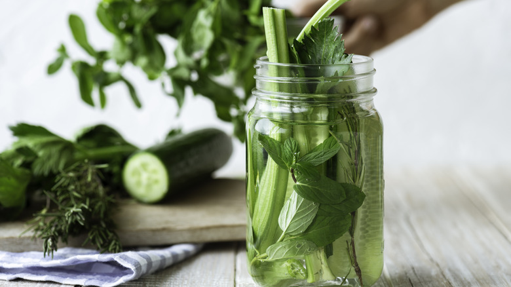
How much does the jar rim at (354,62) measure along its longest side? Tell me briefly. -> It measures roughly 75 mm.
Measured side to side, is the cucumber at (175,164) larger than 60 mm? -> No.
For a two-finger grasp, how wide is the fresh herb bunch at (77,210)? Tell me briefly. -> 76 mm, roughly.
